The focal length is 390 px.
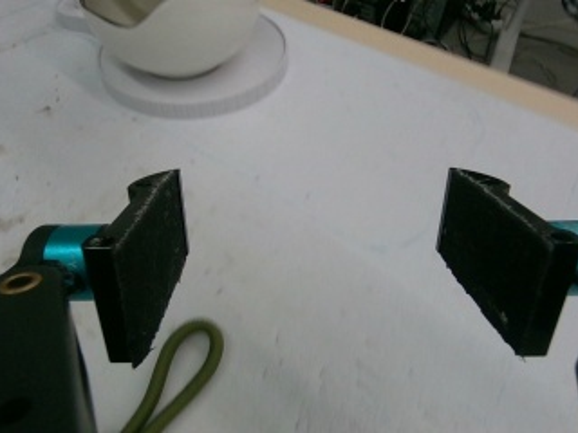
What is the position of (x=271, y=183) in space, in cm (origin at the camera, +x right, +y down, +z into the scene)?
(-1.2, -2.3, 27.2)

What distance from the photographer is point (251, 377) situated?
195 millimetres

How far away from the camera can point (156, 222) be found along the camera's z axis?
0.093 m

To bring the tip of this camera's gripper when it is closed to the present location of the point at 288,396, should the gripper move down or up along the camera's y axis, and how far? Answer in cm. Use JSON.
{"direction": "down", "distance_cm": 8.1}

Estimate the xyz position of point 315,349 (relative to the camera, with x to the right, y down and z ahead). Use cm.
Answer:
(1.4, 6.9, 20.5)

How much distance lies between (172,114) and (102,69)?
8.3cm

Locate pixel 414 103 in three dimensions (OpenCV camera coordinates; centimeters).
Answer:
(10.5, -9.5, 33.0)

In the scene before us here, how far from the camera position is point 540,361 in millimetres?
205

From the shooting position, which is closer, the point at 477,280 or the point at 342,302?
the point at 477,280

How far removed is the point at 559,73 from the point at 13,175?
1850mm

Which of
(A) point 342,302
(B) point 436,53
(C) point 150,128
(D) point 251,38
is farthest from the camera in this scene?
(B) point 436,53

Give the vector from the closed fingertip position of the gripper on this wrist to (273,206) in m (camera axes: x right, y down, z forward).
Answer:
(-0.017, -0.013, 0.147)

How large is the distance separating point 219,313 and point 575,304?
7.94 inches

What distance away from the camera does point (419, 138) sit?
30.5 cm

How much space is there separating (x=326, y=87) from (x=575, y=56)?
5.825ft

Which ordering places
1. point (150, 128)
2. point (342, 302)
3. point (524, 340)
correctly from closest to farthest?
point (524, 340), point (342, 302), point (150, 128)

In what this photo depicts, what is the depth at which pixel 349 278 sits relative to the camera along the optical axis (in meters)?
0.230

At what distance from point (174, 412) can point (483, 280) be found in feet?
0.504

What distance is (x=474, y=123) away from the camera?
0.317 meters

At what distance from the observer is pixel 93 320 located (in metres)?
0.209

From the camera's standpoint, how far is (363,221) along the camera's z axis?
0.256 metres

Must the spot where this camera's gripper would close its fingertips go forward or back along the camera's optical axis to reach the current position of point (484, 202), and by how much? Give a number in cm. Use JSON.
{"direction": "back", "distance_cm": 1.8}

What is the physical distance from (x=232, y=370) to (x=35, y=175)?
0.197 metres

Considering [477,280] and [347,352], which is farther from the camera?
[347,352]

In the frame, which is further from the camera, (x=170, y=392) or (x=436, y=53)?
(x=436, y=53)

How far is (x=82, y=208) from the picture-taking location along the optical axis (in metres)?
0.254

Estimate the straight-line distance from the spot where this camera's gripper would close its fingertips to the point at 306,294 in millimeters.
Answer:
117
